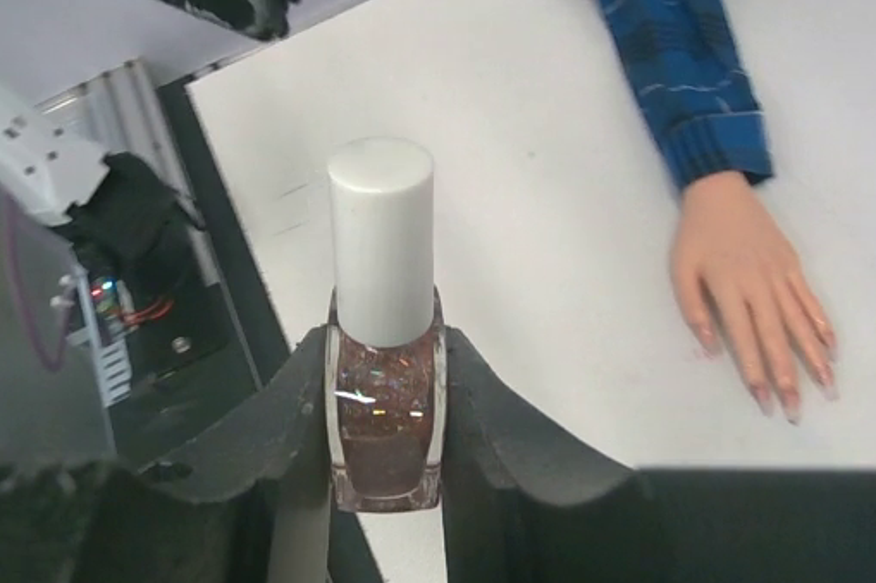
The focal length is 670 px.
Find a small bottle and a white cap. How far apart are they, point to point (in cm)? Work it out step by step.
Small bottle: pixel (386, 332), depth ~ 10.4 cm
White cap: pixel (382, 177), depth ~ 9.2 cm
Offset across the image ~ 2.2 cm
Depth offset = 10.4 - 9.2 = 1.2 cm
Total distance = sqrt(offset across the image**2 + depth offset**2) = sqrt(2.2**2 + 1.2**2) = 2.5 cm
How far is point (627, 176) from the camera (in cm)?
58.8
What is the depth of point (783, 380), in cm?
46.3
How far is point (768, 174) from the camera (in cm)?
52.9
